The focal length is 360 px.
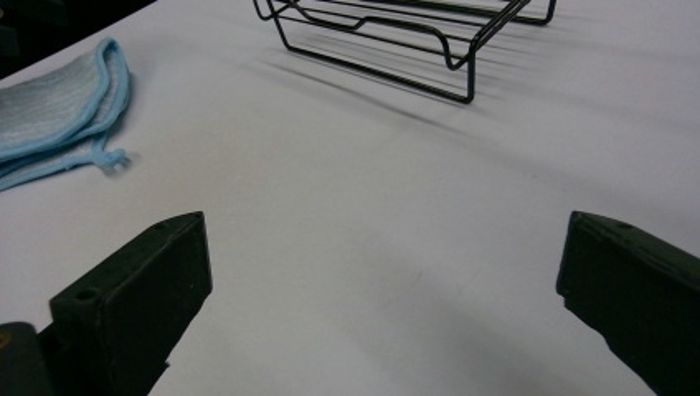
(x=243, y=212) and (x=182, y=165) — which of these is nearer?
(x=243, y=212)

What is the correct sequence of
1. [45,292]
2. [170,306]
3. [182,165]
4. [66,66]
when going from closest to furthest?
[170,306]
[45,292]
[182,165]
[66,66]

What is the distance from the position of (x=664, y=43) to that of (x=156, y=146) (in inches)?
14.36

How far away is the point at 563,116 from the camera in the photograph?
20.7cm

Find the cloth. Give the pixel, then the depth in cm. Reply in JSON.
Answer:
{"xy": [56, 106], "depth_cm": 34.4}

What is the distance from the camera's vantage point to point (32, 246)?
24.0cm

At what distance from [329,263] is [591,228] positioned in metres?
0.121

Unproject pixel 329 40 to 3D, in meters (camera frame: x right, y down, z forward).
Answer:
(-0.019, -0.148, 0.337)

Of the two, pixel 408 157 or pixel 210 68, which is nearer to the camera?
pixel 408 157

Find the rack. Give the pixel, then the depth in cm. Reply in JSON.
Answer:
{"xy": [397, 42], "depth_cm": 30.2}

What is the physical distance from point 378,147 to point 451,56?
0.099 meters

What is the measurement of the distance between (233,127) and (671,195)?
26.8 centimetres

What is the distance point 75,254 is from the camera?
0.738ft

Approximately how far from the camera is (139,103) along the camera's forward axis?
0.344 metres

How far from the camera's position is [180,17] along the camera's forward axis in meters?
0.487

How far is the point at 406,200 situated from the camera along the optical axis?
0.193m

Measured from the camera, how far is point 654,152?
0.177 metres

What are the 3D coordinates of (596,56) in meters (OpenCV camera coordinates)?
(0.163, -0.093, 0.234)

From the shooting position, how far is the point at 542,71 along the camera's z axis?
9.30 inches
